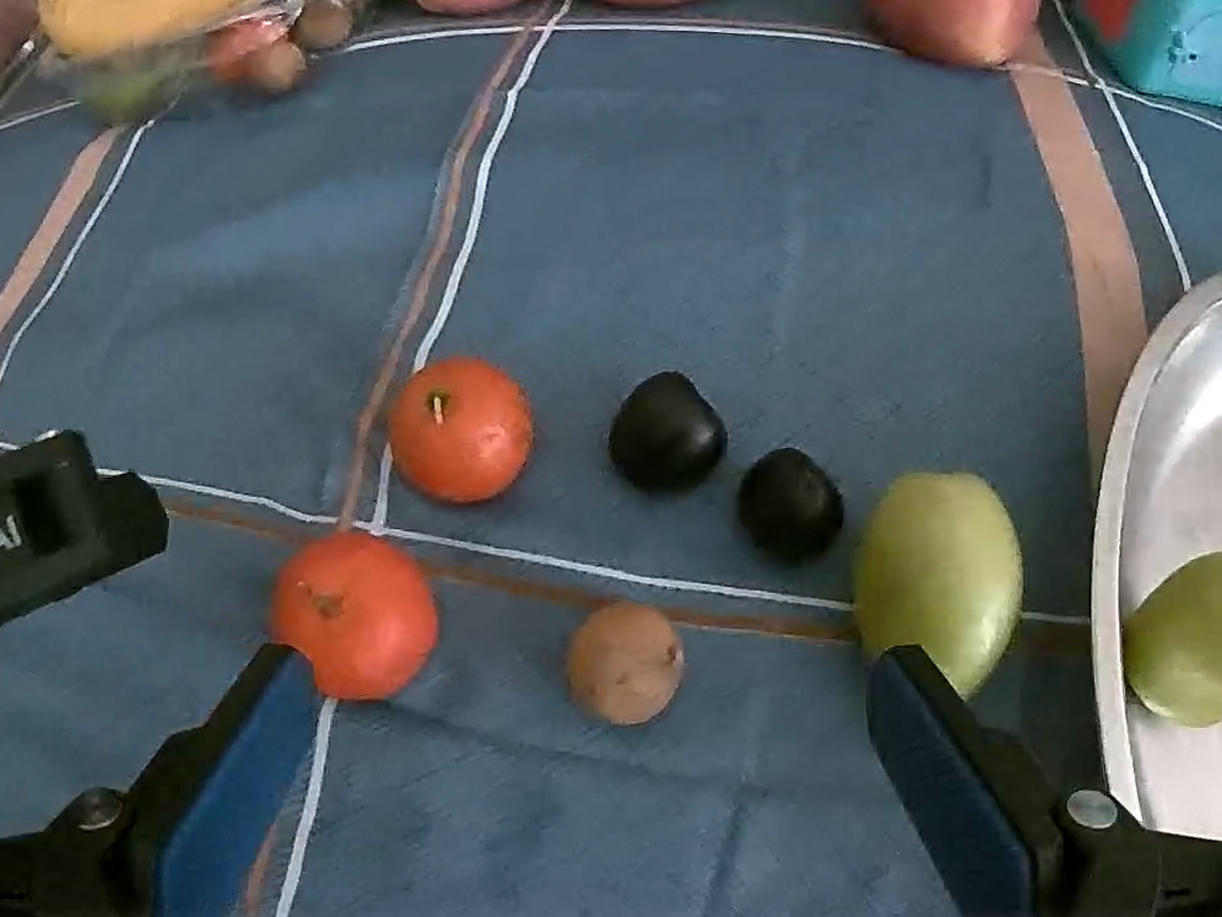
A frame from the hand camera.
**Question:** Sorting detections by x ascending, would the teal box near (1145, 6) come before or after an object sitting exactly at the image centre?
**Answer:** After

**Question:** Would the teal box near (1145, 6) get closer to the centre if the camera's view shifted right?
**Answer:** Yes

